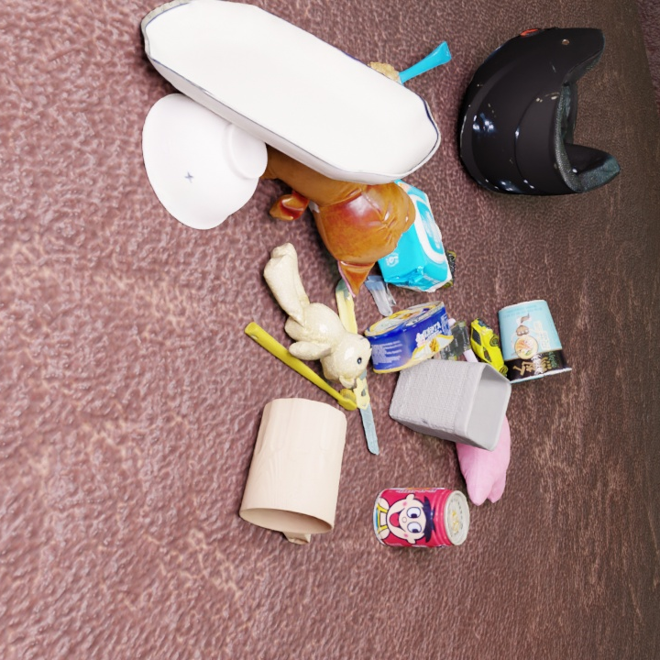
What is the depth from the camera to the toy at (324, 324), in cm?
83.1
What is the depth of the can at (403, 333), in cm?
99.5
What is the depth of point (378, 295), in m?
0.984
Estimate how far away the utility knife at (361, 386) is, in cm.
94.3
